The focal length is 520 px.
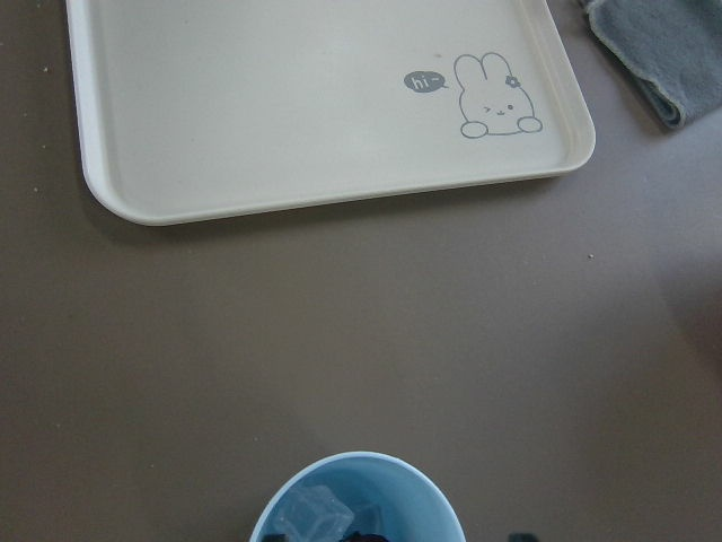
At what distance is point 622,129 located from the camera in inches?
14.45

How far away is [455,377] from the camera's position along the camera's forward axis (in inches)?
11.25

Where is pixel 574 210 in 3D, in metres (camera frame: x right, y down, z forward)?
(0.137, -0.041, 0.337)

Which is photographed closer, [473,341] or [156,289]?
[156,289]

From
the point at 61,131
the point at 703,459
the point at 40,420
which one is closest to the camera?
the point at 40,420

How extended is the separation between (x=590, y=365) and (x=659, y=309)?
65 millimetres

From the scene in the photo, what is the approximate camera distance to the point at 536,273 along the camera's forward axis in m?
0.316

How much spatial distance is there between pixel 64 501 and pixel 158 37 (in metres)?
0.250

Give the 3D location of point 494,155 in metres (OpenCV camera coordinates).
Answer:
(0.084, -0.075, 0.333)

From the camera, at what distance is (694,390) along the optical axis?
31.6 cm

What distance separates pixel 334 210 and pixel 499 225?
0.335 feet

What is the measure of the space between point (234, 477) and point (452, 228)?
18.0cm

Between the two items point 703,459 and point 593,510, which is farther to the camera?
point 703,459

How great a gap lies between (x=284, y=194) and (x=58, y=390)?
0.484 feet

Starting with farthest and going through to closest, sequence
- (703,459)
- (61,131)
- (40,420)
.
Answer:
(703,459)
(61,131)
(40,420)

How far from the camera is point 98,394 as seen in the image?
245 mm

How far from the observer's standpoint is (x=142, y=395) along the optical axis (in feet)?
0.816

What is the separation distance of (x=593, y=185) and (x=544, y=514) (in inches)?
8.10

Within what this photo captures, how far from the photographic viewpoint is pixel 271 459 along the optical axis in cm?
25.3

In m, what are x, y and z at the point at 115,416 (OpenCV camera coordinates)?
(-0.114, 0.066, 0.243)

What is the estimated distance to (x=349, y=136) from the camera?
315 millimetres

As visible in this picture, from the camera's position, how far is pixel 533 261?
1.044 feet

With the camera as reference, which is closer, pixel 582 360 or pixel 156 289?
pixel 156 289
